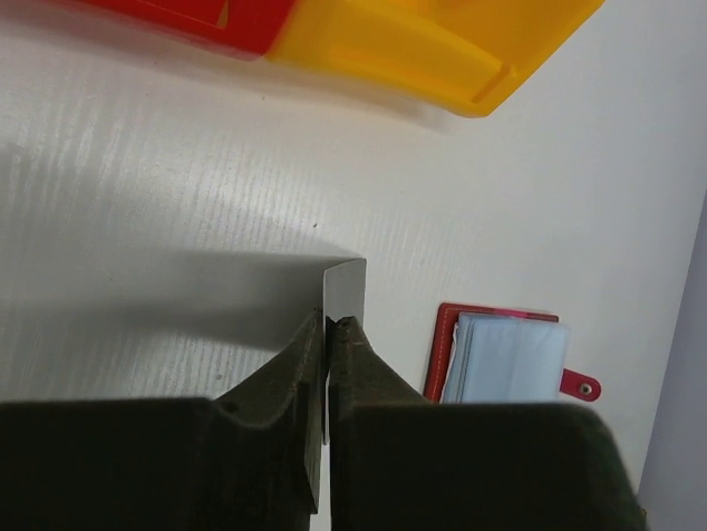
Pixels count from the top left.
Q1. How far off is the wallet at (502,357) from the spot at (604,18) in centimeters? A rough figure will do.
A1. Roughly 29 cm

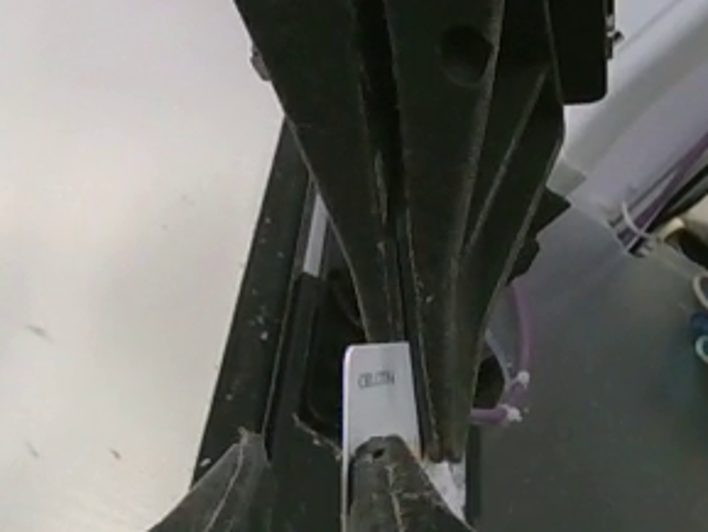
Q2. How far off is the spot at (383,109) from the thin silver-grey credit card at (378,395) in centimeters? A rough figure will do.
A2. Roughly 5 cm

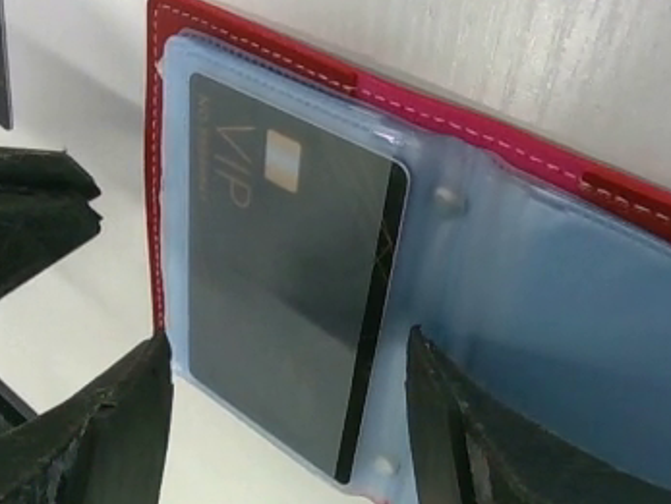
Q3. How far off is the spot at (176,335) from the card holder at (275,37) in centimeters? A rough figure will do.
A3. Roughly 9 cm

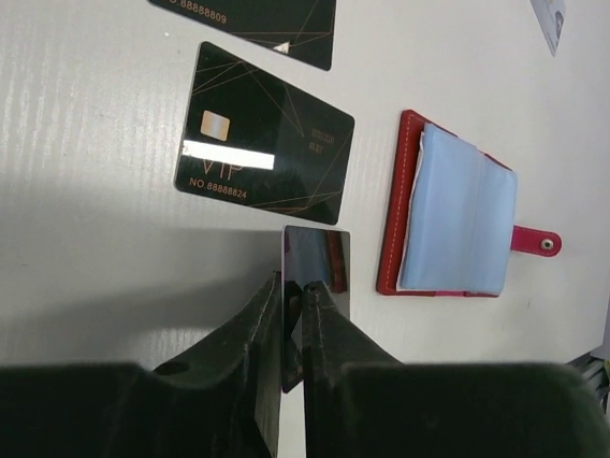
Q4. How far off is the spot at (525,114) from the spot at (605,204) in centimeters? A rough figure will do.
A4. Roughly 35 cm

